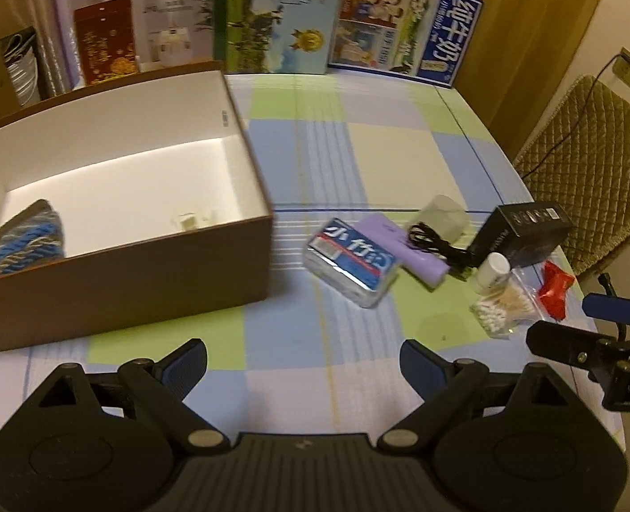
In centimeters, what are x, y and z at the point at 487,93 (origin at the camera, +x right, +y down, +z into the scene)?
(47.5, -44.5, 74.1)

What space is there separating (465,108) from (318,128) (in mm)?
346

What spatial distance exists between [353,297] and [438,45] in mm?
546

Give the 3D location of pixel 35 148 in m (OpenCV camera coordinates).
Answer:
(-0.346, -0.137, 0.288)

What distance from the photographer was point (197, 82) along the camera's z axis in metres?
0.325

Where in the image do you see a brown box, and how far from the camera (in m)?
[125, 265], 0.187 m

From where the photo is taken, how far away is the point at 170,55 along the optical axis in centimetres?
44.9

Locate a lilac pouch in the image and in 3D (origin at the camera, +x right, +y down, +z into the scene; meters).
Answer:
(405, 251), at (0.092, -0.005, 0.328)

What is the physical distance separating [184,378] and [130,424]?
5.7cm

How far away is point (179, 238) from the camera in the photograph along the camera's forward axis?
0.187m

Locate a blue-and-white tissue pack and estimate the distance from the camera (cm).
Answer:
(352, 260), 30.0 cm

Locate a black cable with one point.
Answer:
(437,247)

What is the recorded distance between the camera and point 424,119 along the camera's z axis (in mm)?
516

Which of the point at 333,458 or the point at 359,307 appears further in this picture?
the point at 359,307

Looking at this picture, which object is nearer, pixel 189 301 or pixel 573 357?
pixel 573 357

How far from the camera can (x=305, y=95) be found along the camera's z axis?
0.500m

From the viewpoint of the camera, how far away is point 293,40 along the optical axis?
1.564ft

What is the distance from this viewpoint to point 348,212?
14.65 inches

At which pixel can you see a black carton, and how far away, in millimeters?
(521,233), 290 millimeters

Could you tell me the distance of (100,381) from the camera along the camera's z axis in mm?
79

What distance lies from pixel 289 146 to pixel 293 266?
0.600 feet

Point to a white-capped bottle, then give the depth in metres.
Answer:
(492, 269), 0.303 metres

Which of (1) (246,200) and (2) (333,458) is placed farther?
(1) (246,200)
